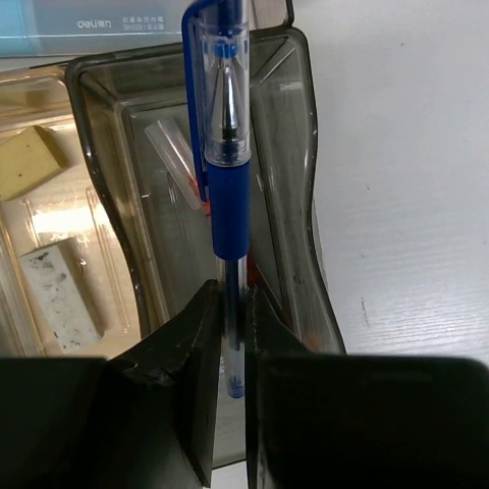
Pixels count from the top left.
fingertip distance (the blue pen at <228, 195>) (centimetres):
6.0
